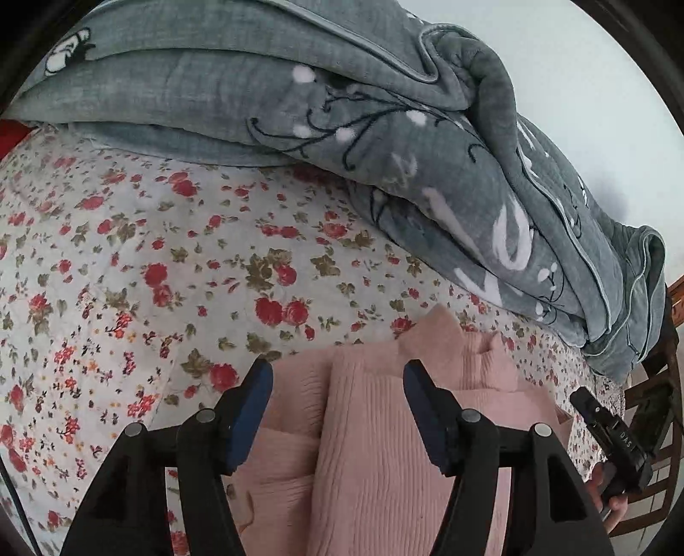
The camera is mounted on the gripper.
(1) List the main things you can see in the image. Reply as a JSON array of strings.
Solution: ["grey blanket", "floral bed sheet", "pink ribbed garment", "black gripper fingers", "white wall", "wooden chair"]
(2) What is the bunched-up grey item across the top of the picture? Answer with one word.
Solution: Blanket
(3) i need the depth for point 446,197
Give it in inches.
Solution: 8.3 in
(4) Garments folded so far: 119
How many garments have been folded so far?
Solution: So far, 119 garments have been folded.
(5) Not the pixel distance, the real one: how far is the grey blanket near 428,180 from point 144,138 in inches?
Solution: 11.4 in
(6) The grey blanket near 428,180 — depth in inches?
Solution: 7.9 in
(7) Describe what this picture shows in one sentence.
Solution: A black two-fingered gripper is held over a pink ribbed garment lying on a floral sheet, with a bunched-up grey patterned blanket behind it.
(8) Camera-to-point 144,138 range in inches?
Solution: 7.2 in
